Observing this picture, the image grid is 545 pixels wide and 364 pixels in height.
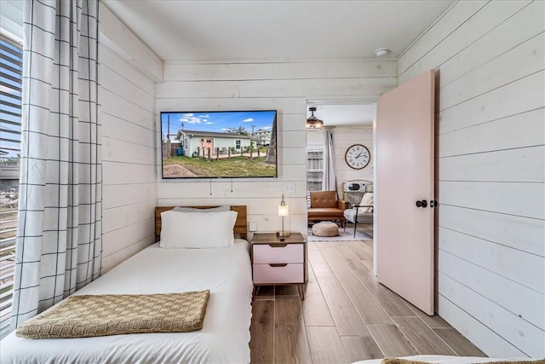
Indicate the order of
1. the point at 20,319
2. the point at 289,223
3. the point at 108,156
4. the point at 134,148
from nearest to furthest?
the point at 20,319
the point at 108,156
the point at 134,148
the point at 289,223

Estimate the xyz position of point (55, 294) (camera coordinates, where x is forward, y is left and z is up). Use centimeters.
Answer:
(141, 123, -64)

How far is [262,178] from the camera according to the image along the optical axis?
9.23 feet

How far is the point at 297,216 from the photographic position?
9.29ft

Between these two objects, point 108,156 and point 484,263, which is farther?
point 108,156

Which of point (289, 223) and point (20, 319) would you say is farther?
point (289, 223)

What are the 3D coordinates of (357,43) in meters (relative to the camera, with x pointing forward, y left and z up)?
(2.48, -0.84, 1.37)

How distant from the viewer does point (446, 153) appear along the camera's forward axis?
204 centimetres

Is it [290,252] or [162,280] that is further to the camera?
[290,252]

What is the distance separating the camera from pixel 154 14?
2.01 meters

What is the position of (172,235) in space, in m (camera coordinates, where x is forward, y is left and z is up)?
(2.38, 0.95, -0.51)

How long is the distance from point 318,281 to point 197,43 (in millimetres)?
2828

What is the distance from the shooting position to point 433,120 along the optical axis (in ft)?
6.81

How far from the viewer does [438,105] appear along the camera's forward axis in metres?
2.14

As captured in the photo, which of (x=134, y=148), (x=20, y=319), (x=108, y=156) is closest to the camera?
(x=20, y=319)

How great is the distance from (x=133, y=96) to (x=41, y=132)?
120 cm

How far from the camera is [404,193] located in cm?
235

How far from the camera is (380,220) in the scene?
2740 mm

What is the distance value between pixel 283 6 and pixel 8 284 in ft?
8.24

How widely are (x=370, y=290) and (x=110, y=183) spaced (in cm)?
267

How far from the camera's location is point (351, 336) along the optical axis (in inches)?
73.9

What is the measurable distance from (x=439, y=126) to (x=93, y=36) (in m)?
2.70

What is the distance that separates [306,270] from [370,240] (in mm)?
2301
